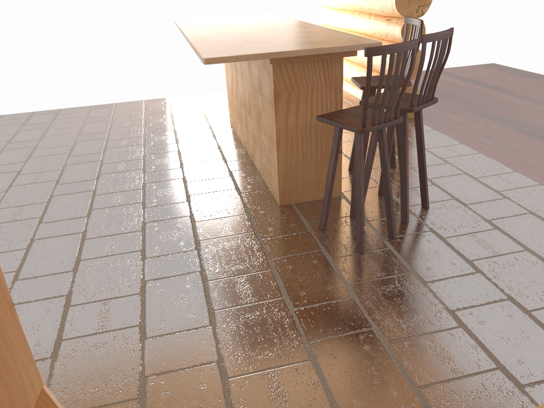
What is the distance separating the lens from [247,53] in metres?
2.95

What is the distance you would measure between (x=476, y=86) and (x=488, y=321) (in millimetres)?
5579

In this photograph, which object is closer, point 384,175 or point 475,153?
point 384,175

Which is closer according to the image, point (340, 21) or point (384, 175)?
point (384, 175)

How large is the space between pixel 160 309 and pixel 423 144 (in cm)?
217

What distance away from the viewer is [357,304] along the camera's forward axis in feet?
8.74

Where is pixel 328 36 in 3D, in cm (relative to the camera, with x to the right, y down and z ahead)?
(42, -124, 350)

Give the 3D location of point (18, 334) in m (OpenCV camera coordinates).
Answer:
(-0.38, 0.20, 0.71)

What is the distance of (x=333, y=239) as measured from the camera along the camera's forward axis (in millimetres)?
3311

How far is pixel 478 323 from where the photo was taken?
2.47m

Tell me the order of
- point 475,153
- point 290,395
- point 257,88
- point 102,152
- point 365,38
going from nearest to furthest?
1. point 290,395
2. point 365,38
3. point 257,88
4. point 475,153
5. point 102,152

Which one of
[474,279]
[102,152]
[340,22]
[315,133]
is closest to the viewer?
[474,279]

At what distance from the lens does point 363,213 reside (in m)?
3.05

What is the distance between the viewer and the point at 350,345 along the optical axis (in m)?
2.38

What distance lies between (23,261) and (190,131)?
9.69ft

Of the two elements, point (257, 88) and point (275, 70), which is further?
point (257, 88)

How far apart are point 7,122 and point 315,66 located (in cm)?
522

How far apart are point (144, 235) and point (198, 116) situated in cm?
328

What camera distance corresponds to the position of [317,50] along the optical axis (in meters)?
3.03

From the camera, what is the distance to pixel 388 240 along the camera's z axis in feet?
10.7

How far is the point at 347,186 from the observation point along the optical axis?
13.5 feet

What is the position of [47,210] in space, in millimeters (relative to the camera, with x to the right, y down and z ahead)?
(-1905, 56, 3990)

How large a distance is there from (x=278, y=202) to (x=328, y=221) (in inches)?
19.6
